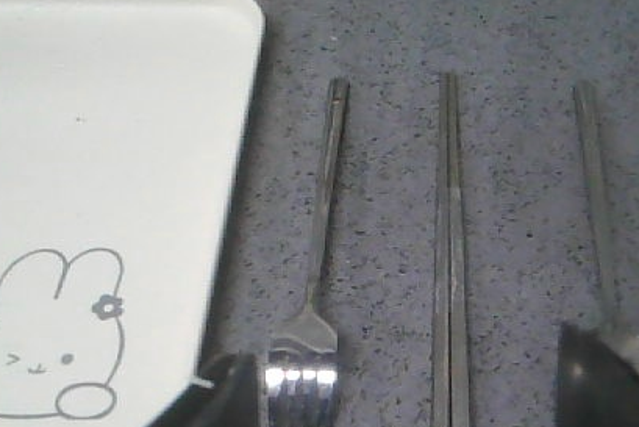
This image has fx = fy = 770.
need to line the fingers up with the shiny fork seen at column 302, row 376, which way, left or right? left
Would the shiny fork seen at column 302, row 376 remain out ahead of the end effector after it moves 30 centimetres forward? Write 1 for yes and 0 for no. 0
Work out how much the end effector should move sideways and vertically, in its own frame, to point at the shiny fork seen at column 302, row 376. left by 3.8 centimetres, then down by 8.7 centimetres
